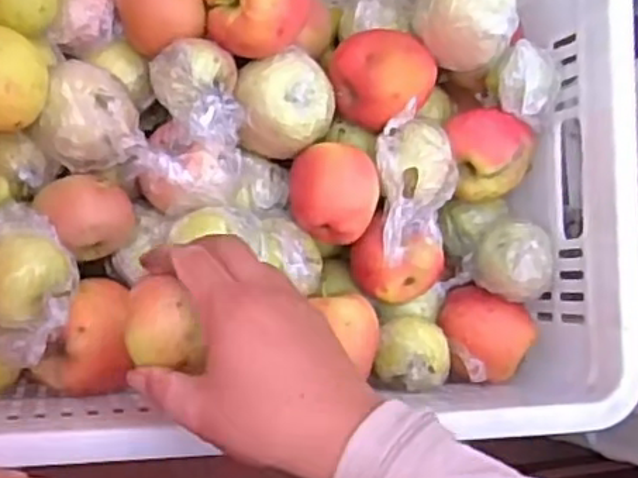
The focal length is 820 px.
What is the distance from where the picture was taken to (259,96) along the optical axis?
0.583m

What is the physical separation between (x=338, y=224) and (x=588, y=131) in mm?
200

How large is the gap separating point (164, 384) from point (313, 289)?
17.9 cm

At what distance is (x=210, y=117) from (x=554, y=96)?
26.6 cm

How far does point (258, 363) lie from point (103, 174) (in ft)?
0.754

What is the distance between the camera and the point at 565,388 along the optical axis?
616 millimetres

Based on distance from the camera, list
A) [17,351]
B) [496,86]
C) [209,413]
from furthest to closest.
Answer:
[496,86]
[17,351]
[209,413]

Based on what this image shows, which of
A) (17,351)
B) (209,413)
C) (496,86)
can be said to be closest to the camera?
(209,413)

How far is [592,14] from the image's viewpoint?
0.613 m

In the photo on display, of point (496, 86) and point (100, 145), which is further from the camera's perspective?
point (496, 86)

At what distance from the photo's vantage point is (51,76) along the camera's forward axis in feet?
1.748

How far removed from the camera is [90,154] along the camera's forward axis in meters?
0.543

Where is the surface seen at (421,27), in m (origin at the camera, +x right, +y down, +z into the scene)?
(0.077, -0.159, 0.616)

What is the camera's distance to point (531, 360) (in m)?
0.662

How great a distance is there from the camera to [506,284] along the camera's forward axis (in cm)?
62.6

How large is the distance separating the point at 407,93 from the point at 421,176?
0.063 metres

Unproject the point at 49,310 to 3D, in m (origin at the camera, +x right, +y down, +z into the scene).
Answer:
(-0.173, 0.046, 0.516)

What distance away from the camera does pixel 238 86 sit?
58.5 cm

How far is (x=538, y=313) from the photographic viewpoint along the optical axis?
0.679 m

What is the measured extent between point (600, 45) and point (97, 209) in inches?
14.98

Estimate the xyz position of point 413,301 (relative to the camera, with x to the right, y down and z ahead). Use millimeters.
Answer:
(75, 49, 660)

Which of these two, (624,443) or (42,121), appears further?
(624,443)

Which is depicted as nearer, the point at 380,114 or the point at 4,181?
the point at 4,181
